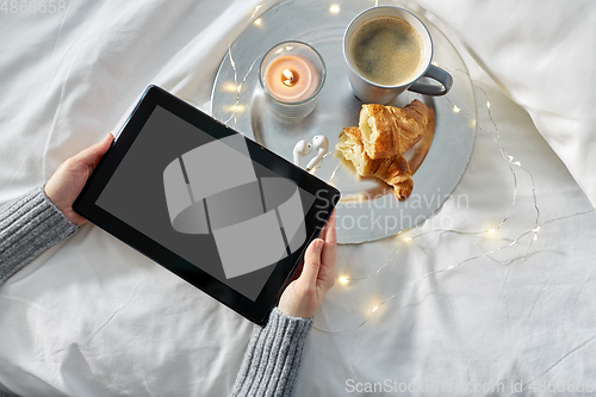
[request] What's the z-distance of the white coffee mug from the camera?
[reply] It's roughly 0.569m from the lens.
[request] What distance is the glass candle holder from the camera at?
[reply] The glass candle holder sits about 0.604m away.
[request] The tablet computer — depth?
[reply] It's roughly 0.558m from the lens.
[request] I'd like the distance from the camera to the croissant seen at (376, 166).
[reply] Somewhere near 0.603m.
[request] Does the gap between the lens and the surface at (163, 111) exceed 1.2m? (Y/N)
[reply] N
[request] Distance of the surface at (205, 317) from the lens?
[reply] Close to 0.611m.
[request] the depth at the surface at (265, 283)?
[reply] About 0.542m.
[request] What's the distance to the surface at (175, 165) from the camera position?
[reply] The depth is 0.561m.
